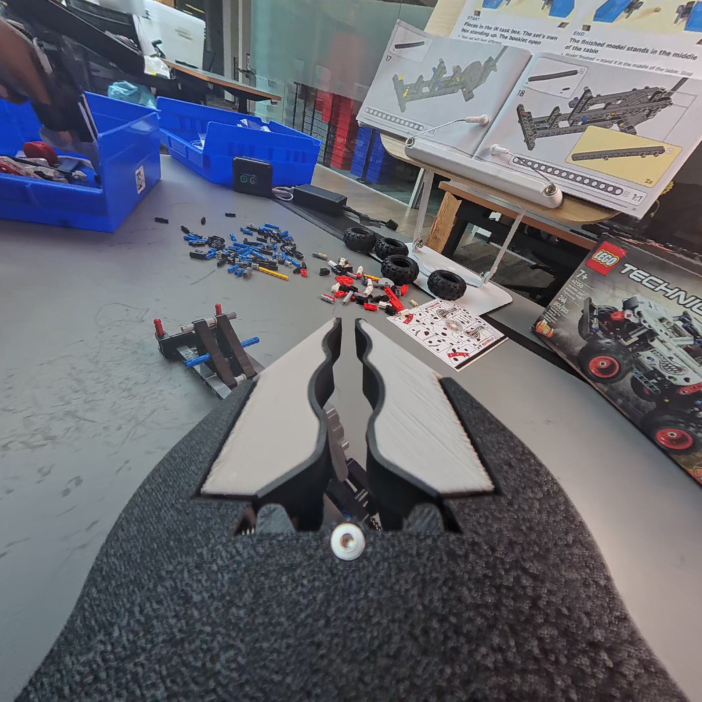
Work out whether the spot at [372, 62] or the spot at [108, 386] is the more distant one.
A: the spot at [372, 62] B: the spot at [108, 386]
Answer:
A
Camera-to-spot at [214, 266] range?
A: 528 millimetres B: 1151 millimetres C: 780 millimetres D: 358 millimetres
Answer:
D
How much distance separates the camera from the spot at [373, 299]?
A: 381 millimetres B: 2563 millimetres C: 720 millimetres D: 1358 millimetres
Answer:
A
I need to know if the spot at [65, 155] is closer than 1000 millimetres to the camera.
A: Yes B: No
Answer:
A
